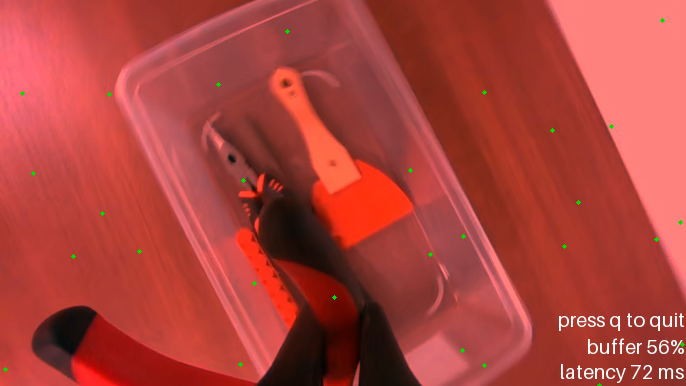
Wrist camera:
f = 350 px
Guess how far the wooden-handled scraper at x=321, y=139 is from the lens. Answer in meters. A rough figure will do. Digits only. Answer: 0.34
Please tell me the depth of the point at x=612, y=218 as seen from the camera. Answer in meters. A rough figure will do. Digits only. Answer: 0.38
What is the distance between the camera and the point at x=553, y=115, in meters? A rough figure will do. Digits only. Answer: 0.38
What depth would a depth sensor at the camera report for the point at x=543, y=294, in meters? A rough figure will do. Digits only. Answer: 0.36
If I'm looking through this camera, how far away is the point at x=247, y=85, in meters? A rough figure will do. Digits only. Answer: 0.35
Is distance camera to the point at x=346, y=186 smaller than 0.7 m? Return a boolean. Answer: true
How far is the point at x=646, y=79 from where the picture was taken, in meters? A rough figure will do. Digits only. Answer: 0.33
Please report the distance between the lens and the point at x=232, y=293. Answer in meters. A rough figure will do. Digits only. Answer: 0.33
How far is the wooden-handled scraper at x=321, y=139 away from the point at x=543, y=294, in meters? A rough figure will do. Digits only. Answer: 0.28
